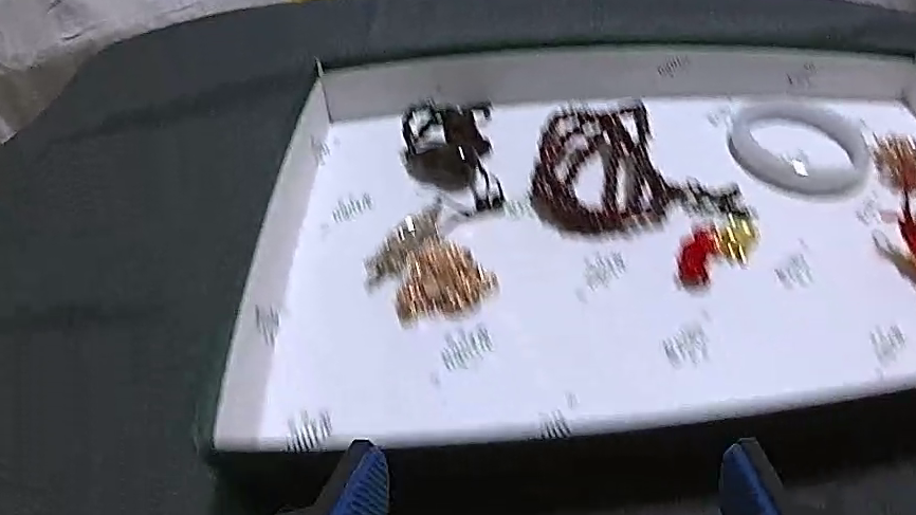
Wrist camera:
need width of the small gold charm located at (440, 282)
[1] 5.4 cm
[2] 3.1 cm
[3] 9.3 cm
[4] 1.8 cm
[2] 3.1 cm
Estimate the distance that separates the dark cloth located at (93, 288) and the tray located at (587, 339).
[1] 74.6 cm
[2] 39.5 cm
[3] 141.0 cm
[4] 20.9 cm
[4] 20.9 cm
